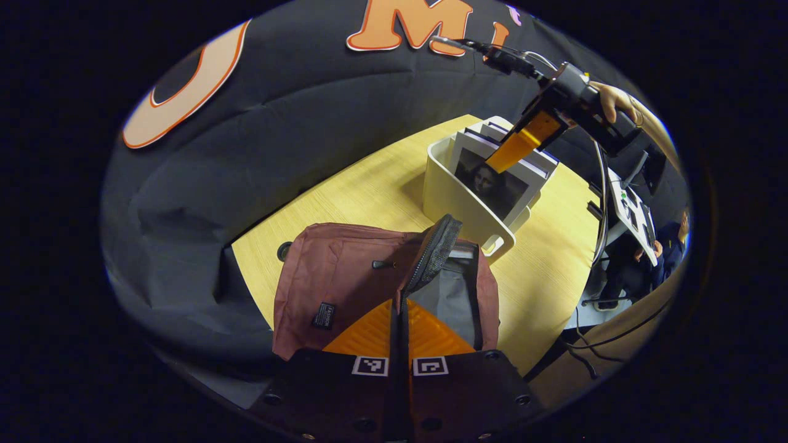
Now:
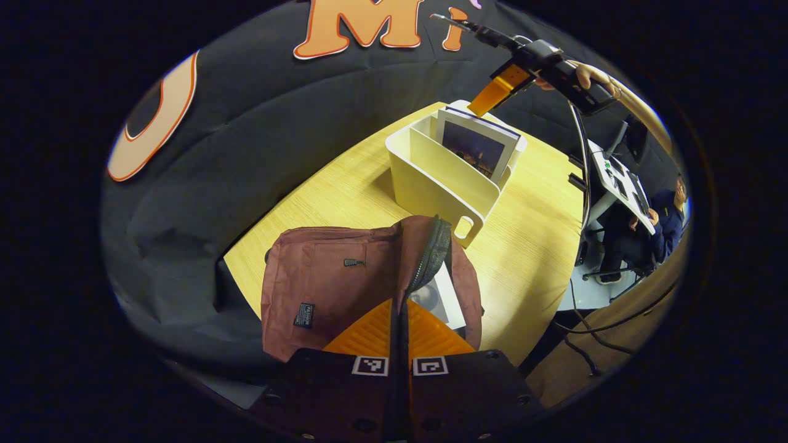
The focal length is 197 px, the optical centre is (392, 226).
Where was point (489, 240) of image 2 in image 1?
[510, 260]
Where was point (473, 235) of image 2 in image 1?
[500, 254]
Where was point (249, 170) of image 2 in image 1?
[275, 157]
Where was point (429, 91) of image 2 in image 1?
[462, 103]
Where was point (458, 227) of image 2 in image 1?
[485, 244]
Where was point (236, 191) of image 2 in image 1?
[258, 177]
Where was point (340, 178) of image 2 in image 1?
[367, 179]
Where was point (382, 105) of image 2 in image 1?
[418, 111]
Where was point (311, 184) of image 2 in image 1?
[335, 182]
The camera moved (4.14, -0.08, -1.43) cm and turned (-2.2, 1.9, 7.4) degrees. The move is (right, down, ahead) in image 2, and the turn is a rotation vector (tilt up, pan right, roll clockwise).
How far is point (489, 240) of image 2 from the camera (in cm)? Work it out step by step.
Match in image 1: (510, 260)
Lens distortion: too large to triangulate
Depth by eye ≈ 42.5 cm
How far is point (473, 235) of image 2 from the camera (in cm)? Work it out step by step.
Match in image 1: (500, 254)
Lens distortion: too large to triangulate
Depth by eye ≈ 35.3 cm
